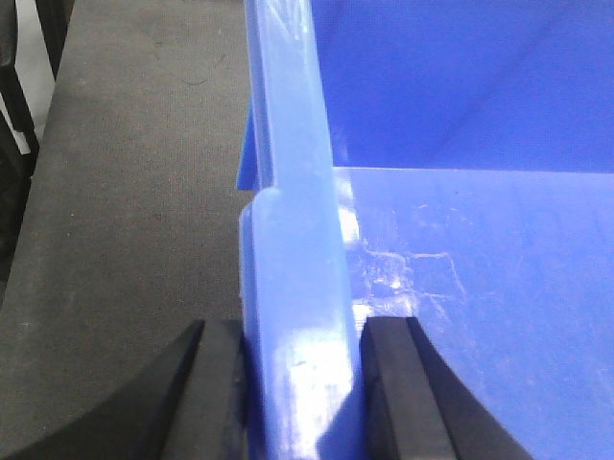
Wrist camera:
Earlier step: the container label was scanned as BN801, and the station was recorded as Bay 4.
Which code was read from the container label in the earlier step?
The code read from the container label was BN801.
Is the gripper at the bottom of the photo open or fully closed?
The gripper is open, with a visible gap between its fingertips.
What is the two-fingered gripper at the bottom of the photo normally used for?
Grasping and holding objects
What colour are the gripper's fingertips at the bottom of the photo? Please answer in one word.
Black
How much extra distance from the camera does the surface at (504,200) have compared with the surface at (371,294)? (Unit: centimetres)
Roughly 4.6 centimeters
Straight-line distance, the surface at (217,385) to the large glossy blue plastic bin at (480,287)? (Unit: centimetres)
Roughly 26.9 centimeters
